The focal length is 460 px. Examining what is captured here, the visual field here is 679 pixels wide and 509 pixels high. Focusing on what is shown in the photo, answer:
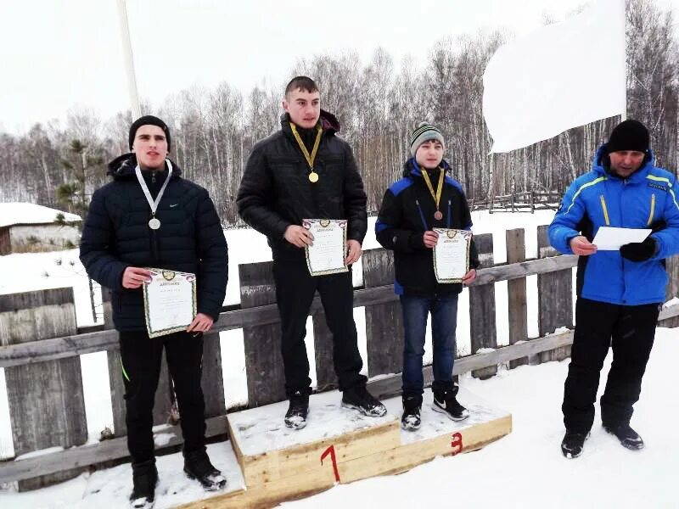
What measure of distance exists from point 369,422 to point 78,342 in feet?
6.05

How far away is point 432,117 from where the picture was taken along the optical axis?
29.1m

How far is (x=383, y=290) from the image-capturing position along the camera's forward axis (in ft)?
12.0

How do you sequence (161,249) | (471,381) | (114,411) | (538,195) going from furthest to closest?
(538,195) → (471,381) → (114,411) → (161,249)

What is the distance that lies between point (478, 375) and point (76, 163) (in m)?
6.46

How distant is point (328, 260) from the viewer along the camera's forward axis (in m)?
2.85

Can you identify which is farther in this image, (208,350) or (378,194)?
(378,194)

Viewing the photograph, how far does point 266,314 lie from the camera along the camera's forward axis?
325 cm

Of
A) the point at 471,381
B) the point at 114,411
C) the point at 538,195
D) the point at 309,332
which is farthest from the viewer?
the point at 538,195

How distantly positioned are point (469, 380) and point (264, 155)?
9.03ft

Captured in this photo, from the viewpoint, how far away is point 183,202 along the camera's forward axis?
2.55 meters

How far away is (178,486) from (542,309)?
3.52 m

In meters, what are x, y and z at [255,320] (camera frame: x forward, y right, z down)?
(3.21, -0.58, 0.46)

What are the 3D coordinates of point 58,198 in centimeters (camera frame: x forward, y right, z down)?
(577, -350, -69)

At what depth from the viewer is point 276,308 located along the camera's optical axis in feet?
10.8

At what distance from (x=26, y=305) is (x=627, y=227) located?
3.59 metres

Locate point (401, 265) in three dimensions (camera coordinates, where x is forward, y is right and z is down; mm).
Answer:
(3174, 427, 78)

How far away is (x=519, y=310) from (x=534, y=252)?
1.96ft

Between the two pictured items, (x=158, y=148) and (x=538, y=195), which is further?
(x=538, y=195)

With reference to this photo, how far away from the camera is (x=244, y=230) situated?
968 inches

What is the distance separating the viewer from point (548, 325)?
452 cm

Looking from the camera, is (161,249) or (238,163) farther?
(238,163)

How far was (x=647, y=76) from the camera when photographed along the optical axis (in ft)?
80.8
